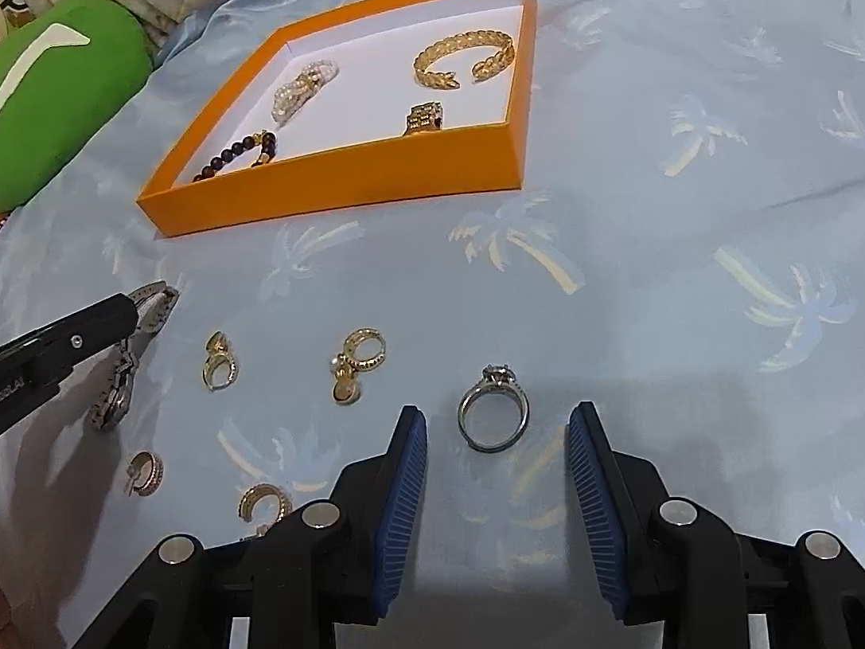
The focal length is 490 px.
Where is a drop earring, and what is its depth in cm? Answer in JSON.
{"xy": [358, 362], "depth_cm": 15.4}
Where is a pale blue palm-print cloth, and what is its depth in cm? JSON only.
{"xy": [773, 179], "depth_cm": 16.7}
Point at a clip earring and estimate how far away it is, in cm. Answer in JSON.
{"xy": [220, 360], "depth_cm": 16.9}
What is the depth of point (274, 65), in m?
0.322
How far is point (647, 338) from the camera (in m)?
0.139
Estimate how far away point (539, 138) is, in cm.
20.6
